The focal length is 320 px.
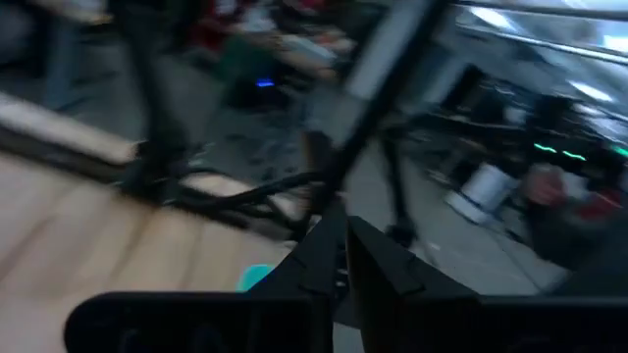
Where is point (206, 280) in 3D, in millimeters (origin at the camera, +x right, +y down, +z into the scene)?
(-186, 172, 536)

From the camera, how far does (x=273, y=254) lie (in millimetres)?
675

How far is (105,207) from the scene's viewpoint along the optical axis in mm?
599

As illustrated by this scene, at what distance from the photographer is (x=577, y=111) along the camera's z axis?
3499 millimetres

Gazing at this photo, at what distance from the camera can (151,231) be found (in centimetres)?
60.8

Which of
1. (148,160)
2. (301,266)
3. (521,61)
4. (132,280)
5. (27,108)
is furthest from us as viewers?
(521,61)

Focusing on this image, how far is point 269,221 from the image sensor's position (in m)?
0.802

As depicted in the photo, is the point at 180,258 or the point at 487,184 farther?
the point at 487,184

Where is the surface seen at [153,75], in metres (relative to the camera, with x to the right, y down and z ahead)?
(-0.294, -0.189, 0.570)

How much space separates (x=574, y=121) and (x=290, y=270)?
179.67 inches

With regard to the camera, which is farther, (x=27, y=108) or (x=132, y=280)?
(x=27, y=108)

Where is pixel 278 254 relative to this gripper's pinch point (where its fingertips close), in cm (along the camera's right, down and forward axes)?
(-9.2, 14.2, 57.3)

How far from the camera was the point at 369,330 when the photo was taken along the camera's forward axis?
0.273 ft

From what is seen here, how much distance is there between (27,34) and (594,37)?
474.1cm

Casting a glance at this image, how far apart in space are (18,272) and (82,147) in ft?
1.101

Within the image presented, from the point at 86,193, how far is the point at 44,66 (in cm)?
190.0

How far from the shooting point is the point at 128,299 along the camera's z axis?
0.037 meters

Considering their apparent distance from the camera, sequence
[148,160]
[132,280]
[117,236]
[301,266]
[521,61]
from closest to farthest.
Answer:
[301,266] < [132,280] < [117,236] < [148,160] < [521,61]

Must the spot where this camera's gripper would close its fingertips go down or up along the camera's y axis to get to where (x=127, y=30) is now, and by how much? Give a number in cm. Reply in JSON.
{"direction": "up", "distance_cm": 27.5}

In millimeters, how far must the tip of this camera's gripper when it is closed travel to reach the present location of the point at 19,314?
514

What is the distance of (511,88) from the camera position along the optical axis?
3614 mm

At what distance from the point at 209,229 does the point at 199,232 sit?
27 mm

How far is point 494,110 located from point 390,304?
4292 mm

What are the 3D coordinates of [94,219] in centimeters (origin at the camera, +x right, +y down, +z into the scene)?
(-39.8, 7.2, 56.6)

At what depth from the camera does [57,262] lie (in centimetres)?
47.7

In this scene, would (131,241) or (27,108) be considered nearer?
(131,241)

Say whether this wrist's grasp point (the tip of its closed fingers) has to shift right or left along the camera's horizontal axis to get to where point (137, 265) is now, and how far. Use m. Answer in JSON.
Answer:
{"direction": "left", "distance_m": 0.315}
